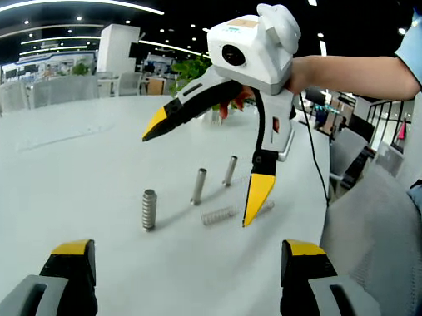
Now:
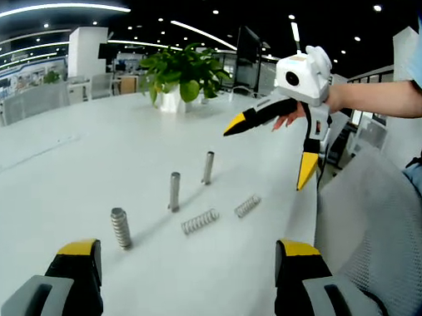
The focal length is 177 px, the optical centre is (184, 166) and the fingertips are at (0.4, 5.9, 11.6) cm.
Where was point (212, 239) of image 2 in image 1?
[228, 233]
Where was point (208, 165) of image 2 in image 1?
[230, 168]
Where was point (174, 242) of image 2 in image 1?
[193, 231]
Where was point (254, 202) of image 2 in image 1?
[268, 207]
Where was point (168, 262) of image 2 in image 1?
[186, 247]
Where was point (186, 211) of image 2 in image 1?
[207, 206]
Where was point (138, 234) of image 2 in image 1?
[161, 220]
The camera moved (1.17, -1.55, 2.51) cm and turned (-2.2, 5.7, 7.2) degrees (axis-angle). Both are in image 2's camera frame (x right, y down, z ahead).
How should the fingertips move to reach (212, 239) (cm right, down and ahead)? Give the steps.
In image 1: (228, 233)
Lens distortion: small
Without the rotation = (228, 233) rotated by (2.2, -5.7, -7.2) degrees = (217, 219)
Parallax in y = 219 − 239 = -20 px
Pixels from centre = 219 − 166 = 53 px
Depth = (focal length × move down − pixels from centre × move ahead) / parallax = (177 × (-1.55) − 53 × 2.51) / (-20) = (-274.35 − 133.03) / (-20) = -407.38 / (-20) = 20.4 cm
Right of the camera ≈ 3.5 cm
Down from the camera ≈ 9.0 cm
Offset = (right, down, depth) − fingertips = (3.5, 9.0, 20.4) − (0.4, 5.9, 11.6) = (3.1, 3.1, 8.8) cm
Between the fingers? no
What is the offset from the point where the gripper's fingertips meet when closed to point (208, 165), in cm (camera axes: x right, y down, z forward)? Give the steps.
In image 1: (230, 168)
Lens distortion: small
Without the rotation = (230, 168) rotated by (2.2, -5.7, -7.2) degrees = (211, 157)
Parallax in y = 157 − 165 = -8 px, too small to triangulate
Depth ≈ 27.7 cm
Right of the camera = (x − centre x) × depth / focal length = (208 − 184) × 27.7 / 177 = 3.8 cm
Down from the camera = (y − centre y) × depth / focal length = (165 − 166) × 27.7 / 177 = -0.2 cm
Offset = (right, down, depth) − fingertips = (3.8, -0.2, 27.7) − (0.4, 5.9, 11.6) = (3.4, -6.1, 16.1) cm
Between the fingers? no
